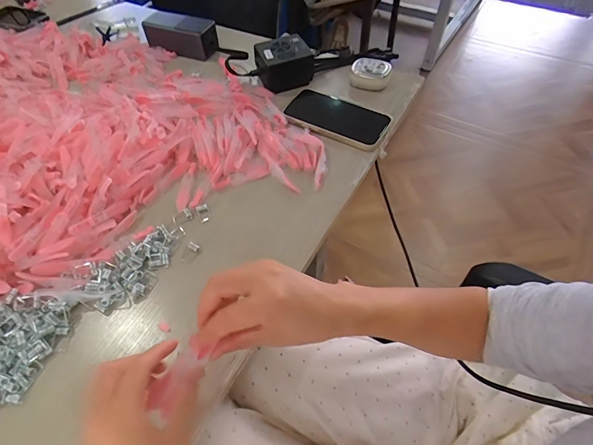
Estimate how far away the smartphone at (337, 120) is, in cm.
51.0
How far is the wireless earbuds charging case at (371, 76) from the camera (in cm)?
55.3
